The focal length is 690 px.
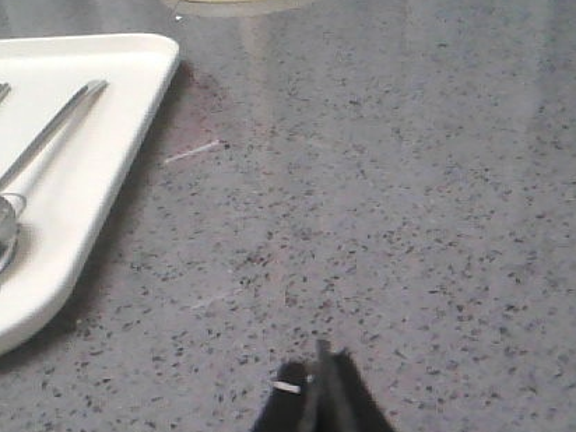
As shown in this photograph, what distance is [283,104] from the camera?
1.142 feet

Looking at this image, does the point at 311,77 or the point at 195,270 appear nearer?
the point at 195,270

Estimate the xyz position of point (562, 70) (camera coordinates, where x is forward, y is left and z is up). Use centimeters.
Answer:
(35.6, -14.2, 7.5)

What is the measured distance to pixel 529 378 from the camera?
0.185 m

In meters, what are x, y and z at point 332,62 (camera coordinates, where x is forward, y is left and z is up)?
(0.392, -0.025, 0.087)

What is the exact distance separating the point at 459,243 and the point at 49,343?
137mm

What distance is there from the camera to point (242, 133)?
323mm

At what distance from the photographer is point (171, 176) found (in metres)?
0.293

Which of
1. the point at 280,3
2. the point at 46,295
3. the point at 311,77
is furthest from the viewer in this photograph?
the point at 280,3

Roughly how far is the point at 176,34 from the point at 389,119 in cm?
19.0

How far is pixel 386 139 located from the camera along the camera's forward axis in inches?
12.10

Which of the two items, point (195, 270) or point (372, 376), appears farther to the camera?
point (195, 270)

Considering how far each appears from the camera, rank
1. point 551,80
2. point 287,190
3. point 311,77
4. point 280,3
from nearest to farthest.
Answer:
point 287,190 → point 551,80 → point 311,77 → point 280,3

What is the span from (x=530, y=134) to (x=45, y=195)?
208 mm

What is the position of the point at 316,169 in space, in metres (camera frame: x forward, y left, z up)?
(0.289, -0.012, 0.019)

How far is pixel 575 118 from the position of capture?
31.1cm

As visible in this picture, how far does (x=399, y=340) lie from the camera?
201 millimetres

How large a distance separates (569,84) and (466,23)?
109 millimetres

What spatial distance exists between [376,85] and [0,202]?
0.192m

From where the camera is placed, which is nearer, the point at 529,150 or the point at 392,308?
the point at 392,308

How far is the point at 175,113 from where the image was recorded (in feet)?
1.142

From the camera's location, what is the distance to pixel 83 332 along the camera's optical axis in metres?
0.215

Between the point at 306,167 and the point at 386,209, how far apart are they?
0.153 feet
